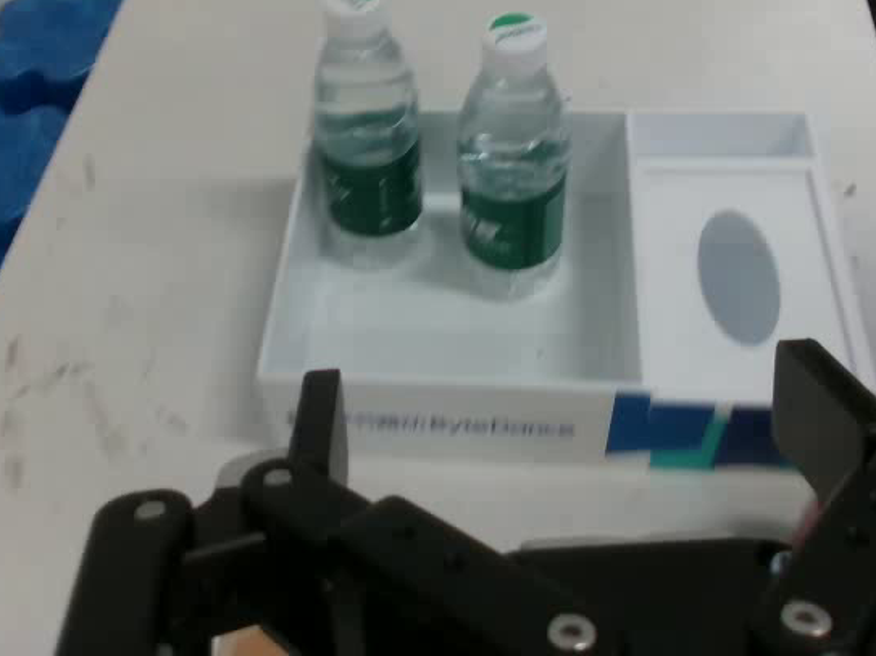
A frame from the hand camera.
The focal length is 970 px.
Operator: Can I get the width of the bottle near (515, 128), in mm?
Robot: 57 mm
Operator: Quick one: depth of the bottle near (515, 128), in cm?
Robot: 48.9 cm
